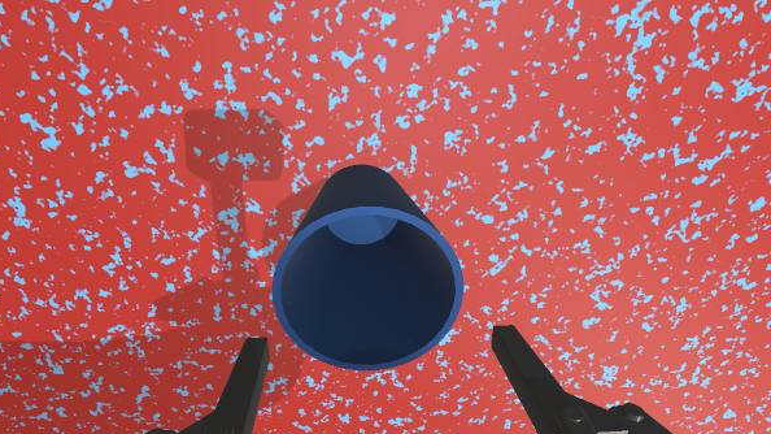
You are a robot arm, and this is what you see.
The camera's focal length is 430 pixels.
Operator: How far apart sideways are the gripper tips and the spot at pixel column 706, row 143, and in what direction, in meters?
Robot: I'd say 0.18 meters right.
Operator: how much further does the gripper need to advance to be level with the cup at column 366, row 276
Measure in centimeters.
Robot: About 7 centimeters along the axis.
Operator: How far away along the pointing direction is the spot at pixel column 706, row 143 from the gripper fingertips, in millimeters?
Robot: The spot at pixel column 706, row 143: 97 millimeters.
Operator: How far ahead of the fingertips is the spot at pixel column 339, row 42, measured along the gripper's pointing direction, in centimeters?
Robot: 10 centimeters from the fingertips.
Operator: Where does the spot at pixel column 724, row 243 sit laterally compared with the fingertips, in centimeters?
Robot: Close to 21 centimeters right.
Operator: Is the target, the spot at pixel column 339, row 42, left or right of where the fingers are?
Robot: For the spot at pixel column 339, row 42, it's left.
